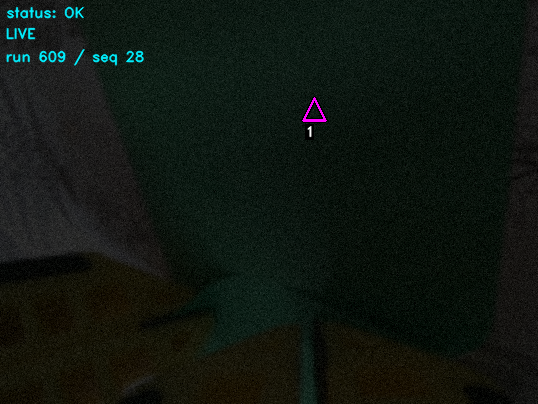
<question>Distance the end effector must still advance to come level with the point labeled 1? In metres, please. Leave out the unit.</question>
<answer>0.007</answer>
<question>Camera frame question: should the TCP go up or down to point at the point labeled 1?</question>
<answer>up</answer>
